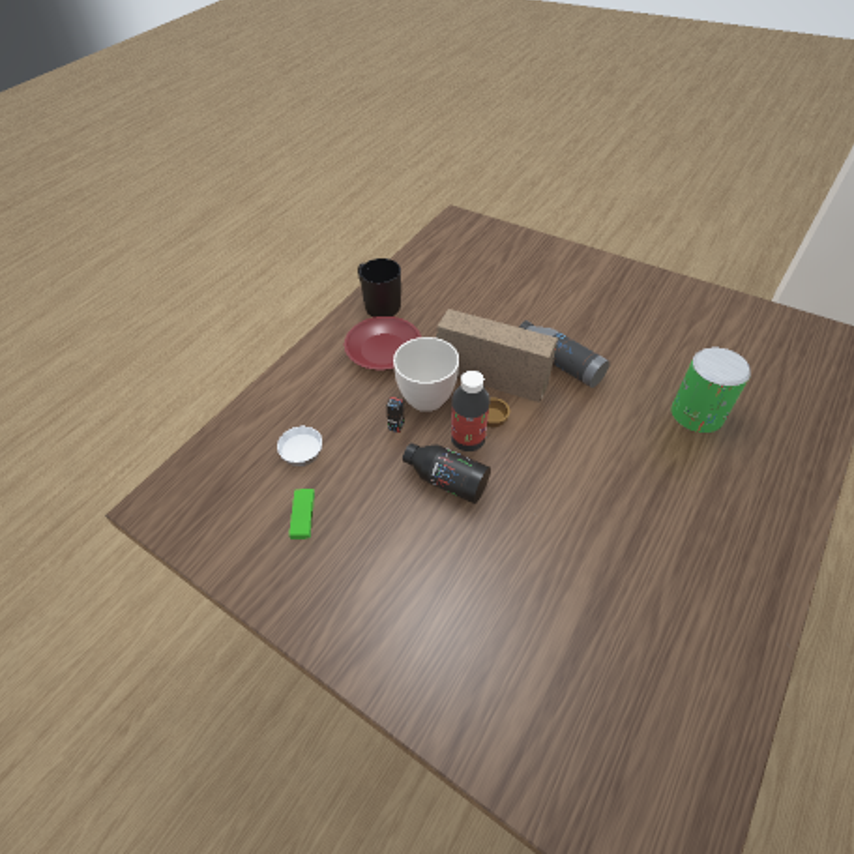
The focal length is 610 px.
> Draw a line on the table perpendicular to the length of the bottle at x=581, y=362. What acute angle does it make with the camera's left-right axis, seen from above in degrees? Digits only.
44
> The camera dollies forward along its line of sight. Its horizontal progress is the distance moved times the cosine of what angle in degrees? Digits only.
51
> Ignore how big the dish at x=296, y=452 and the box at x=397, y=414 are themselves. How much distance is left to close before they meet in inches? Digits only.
4
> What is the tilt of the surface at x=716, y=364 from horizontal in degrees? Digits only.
0
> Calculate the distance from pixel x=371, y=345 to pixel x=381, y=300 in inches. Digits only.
3
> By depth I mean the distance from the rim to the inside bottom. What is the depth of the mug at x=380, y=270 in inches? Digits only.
3
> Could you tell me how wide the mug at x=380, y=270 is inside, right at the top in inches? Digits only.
3
